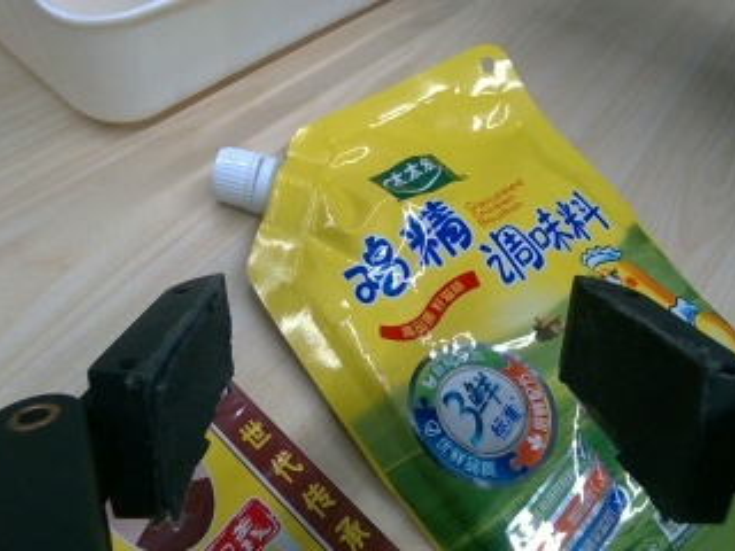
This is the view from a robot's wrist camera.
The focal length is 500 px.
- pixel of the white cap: x=242, y=180
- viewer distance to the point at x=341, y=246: 17.0cm
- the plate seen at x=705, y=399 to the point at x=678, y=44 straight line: not in this picture
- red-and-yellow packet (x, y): x=246, y=506
